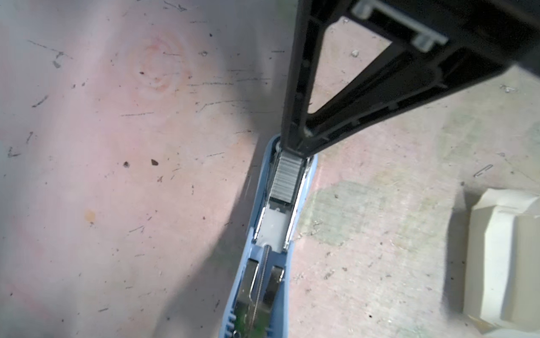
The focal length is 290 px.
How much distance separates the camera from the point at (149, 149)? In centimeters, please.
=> Around 15.3 centimeters.
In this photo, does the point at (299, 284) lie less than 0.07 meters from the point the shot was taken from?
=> Nope
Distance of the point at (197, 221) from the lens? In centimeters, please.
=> The depth is 15.0 centimeters.
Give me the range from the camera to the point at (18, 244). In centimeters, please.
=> It's 13.1 centimeters away.
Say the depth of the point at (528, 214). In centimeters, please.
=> 18.3 centimeters from the camera.
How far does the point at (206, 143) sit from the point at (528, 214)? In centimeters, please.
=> They're about 18.2 centimeters apart.
